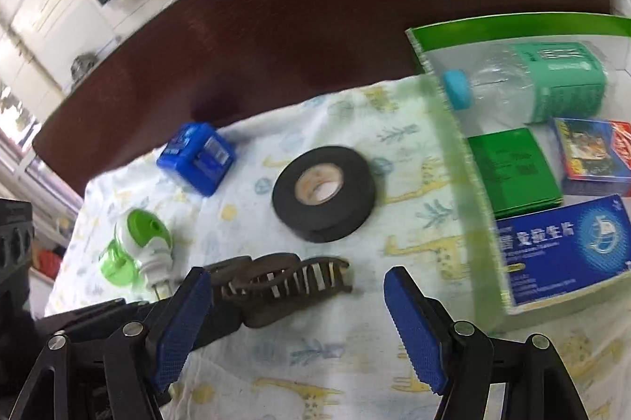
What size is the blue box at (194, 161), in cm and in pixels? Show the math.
Actual size ≈ 5.7 cm
Edges: (182, 180), (216, 129)
Size in the image = √((216 - 182)² + (180 - 129)²) = 61 px
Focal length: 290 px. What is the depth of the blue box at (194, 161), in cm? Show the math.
Depth = focal length · actual size / size in the image = 290 · 5.7 / 61 = 27.1 cm
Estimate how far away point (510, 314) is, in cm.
6.8
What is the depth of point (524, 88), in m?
0.138
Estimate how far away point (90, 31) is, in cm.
63.1
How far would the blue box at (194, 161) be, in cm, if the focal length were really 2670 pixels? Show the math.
Depth = focal length · actual size / size in the image = 2670 · 5.7 / 61 = 249.5 cm
